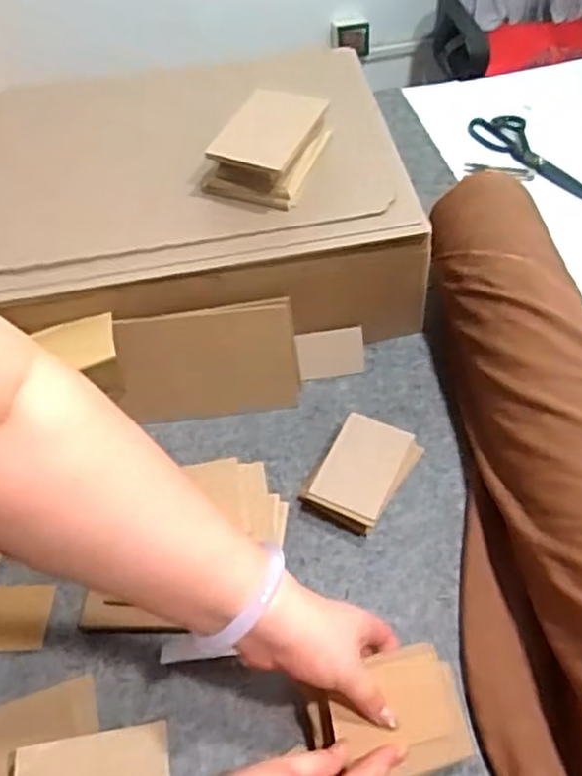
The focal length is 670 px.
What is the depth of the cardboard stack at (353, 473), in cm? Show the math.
Edge pixels: (391, 425), (331, 518)
Real size ~ 10.8 cm
Size in the image = sqrt((391 - 331)**2 + (518 - 425)**2) = 111 px
Depth = focal length * real size / size in the image = 670 * 10.8 / 111 = 65.2 cm
